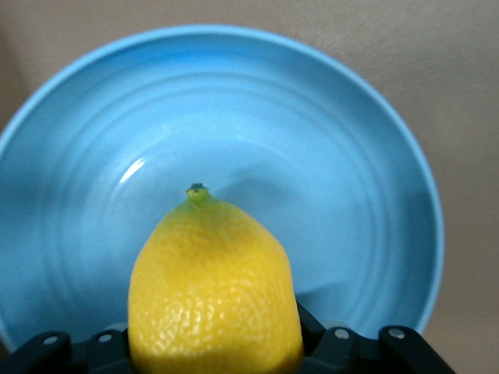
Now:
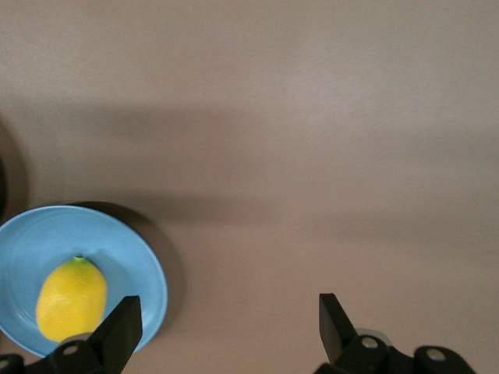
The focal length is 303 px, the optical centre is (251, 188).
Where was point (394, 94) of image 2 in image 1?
out of view
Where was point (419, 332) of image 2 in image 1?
out of view
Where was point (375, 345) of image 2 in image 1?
on the gripper
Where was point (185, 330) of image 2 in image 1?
[449, 298]
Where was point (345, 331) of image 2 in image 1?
on the gripper
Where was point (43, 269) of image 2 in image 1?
[121, 260]
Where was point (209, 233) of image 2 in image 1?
[463, 36]
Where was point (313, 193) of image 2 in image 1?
out of view
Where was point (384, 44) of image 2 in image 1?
out of view
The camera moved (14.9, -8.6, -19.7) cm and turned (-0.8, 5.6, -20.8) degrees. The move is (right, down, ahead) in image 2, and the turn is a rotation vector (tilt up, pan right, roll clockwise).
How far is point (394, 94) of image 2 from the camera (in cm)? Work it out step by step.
In image 1: out of view, so can't triangulate
Depth ≈ 30.8 cm
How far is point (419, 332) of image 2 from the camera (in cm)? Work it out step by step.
In image 1: out of view, so can't triangulate
Depth ≈ 38.6 cm
